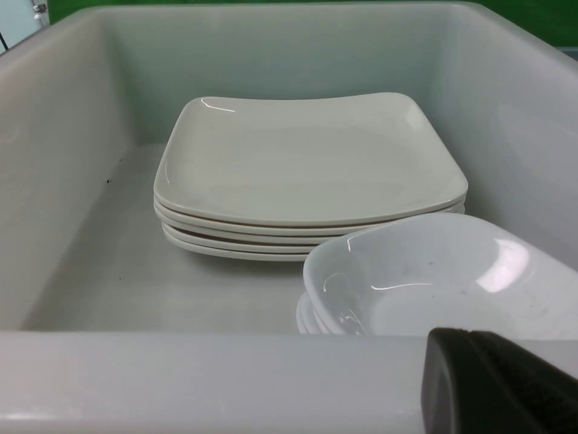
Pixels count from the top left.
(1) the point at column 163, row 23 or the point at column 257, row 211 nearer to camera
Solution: point at column 257, row 211
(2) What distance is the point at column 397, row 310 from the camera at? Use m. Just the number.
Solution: 0.282
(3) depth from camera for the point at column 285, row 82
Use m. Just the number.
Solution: 0.580
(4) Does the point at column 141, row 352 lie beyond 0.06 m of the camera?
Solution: Yep.
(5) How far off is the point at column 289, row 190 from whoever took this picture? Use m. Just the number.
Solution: 0.421
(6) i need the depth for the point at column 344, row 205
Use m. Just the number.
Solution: 0.401
